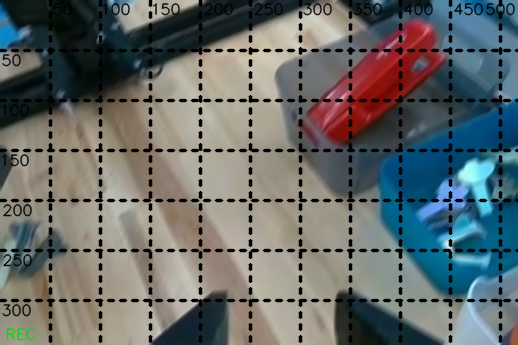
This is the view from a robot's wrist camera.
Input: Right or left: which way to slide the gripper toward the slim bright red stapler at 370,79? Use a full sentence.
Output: To center on the slim bright red stapler at 370,79, the arm must translate right.
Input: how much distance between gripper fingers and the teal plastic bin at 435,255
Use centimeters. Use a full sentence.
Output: The Euclidean distance from the gripper fingertips to the teal plastic bin at 435,255 is 27 cm.
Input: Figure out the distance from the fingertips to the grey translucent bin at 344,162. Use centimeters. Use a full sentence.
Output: Right now, the grey translucent bin at 344,162 is 30 cm from the gripper tips.
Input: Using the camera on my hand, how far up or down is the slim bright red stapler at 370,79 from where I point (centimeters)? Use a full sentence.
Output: In the eye-in-hand camera, the up/down gap between the gripper's aim and the slim bright red stapler at 370,79 is 5 cm up.
